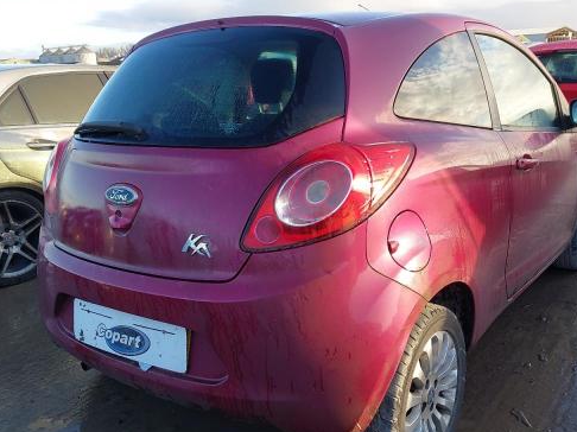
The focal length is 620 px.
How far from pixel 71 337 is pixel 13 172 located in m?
2.38

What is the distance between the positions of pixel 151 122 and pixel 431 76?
1042 millimetres

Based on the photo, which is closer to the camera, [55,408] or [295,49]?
[295,49]

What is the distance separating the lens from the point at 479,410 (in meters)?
2.54

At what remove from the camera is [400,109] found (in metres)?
2.12

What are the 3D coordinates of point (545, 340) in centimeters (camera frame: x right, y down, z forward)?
(134, 65, 315)

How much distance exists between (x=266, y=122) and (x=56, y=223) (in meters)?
0.93

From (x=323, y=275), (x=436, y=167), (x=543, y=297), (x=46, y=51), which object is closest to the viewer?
(x=323, y=275)

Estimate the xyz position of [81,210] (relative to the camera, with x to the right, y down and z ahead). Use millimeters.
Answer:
(-714, -18, 2169)

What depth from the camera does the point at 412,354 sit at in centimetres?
193

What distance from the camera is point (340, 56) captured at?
6.69ft

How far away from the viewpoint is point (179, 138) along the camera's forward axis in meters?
2.04

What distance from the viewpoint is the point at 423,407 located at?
2111mm

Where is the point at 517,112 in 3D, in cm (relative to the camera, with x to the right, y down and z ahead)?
(108, -49, 289)

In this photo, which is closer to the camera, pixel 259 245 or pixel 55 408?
pixel 259 245

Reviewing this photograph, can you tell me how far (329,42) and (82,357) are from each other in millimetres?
1393

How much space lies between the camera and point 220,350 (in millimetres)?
1807

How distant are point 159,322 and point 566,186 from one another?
241cm

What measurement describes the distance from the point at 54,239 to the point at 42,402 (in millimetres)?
894

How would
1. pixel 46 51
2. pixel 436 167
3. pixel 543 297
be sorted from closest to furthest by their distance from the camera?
1. pixel 436 167
2. pixel 543 297
3. pixel 46 51

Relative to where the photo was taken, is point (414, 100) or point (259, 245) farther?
point (414, 100)

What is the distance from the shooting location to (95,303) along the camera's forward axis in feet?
6.84

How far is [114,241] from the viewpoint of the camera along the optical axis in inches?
80.1
